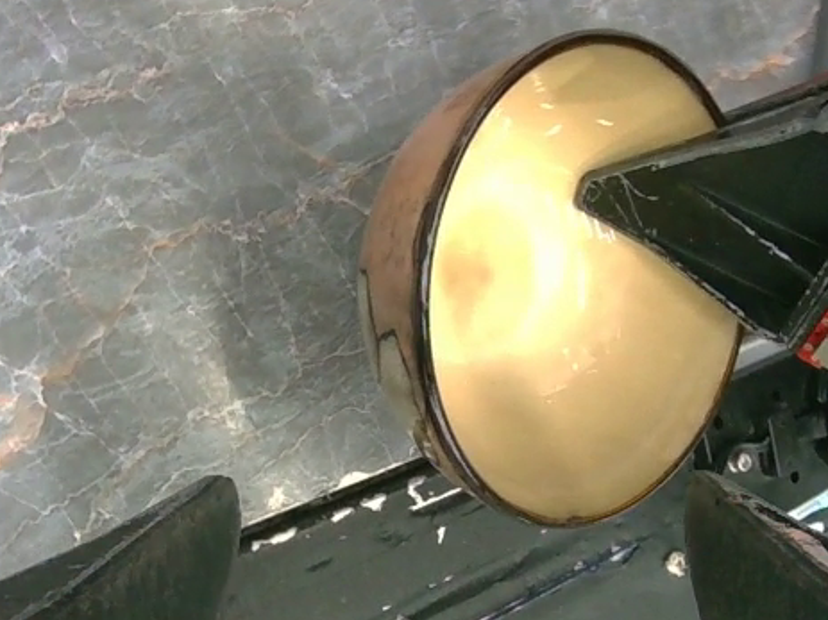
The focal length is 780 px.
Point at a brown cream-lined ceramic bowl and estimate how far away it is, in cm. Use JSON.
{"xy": [553, 345], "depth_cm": 26.4}
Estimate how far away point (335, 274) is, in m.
0.26
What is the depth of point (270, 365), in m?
0.25
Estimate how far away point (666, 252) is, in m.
0.24
